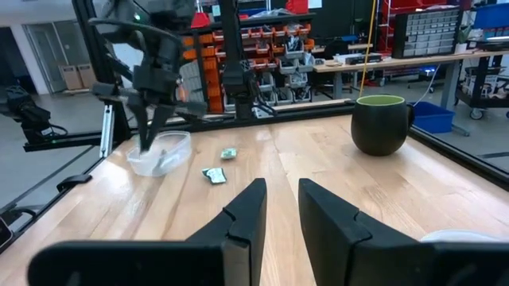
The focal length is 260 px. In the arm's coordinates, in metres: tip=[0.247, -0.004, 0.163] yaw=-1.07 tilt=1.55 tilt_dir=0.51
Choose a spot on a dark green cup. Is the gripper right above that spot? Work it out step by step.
Dark green cup: at (384, 116)
Going straight down, the gripper lands: below the image
Offset right in the image ≈ 0.210 m
Offset up in the image ≈ 0.353 m
Image right, in the arm's axes = (cos(yaw), sin(yaw)) = (cos(-1.07), sin(-1.07)) = (0.480, -0.877)
Image up, in the arm's axes = (-sin(yaw), cos(yaw)) = (0.877, 0.480)
Move = offset right × image right + offset up × image up = 0.210 × (0.480, -0.877) + 0.353 × (0.877, 0.480) = (0.410, -0.015) m
Target = tip + move = (0.247, -0.004) + (0.410, -0.015) = (0.657, -0.019) m
Length of the move = √(0.410² + (-0.015)²) = 0.410 m
Lined up (within 0.02 m)? 0.410 ≥ 0.02, so no
